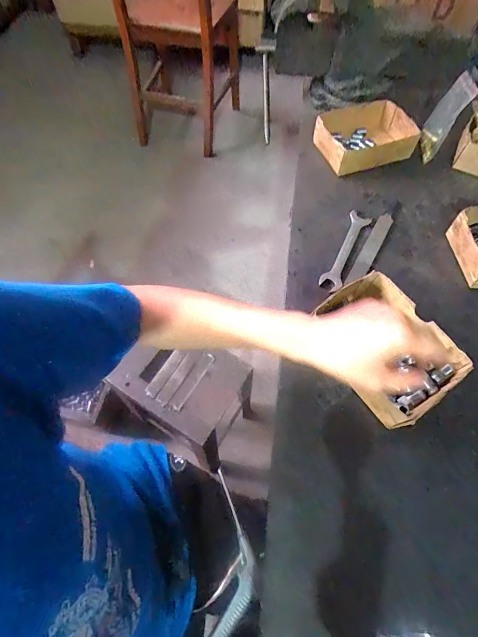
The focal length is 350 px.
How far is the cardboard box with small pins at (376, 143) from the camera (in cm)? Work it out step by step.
Edge pixels: (317, 149), (415, 123)
Actual span parallel to the image plane: about 19.5 cm
Span in pixels = sqrt((415 - 317)^2 + (149 - 123)^2) = 101 px
Depth = focal length * actual span / span in pixels = 350 * 19.5 / 101 = 67.6 cm
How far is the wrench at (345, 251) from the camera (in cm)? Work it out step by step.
Edge pixels: (363, 218), (329, 292)
Actual span parallel to the image plane: about 13.2 cm
Span in pixels = sqrt((363 - 329)^2 + (292 - 218)^2) = 81 px
Depth = focal length * actual span / span in pixels = 350 * 13.2 / 81 = 57.0 cm
